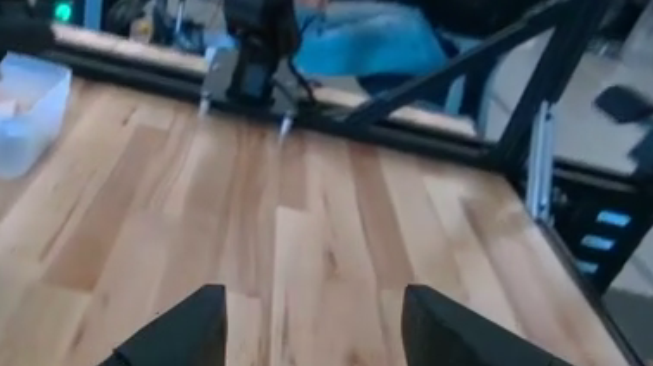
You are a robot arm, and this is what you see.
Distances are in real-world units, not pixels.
<question>How far is the point at (x=268, y=342) away from the point at (x=135, y=323)?</question>
<answer>About 9.6 cm</answer>
<question>Which is nearest the camera out of the point at (x=132, y=163) and the point at (x=265, y=38)?</question>
<answer>The point at (x=132, y=163)</answer>
<question>What's the distance from my viewpoint to the point at (x=391, y=335)?</question>
<answer>About 44.4 cm</answer>
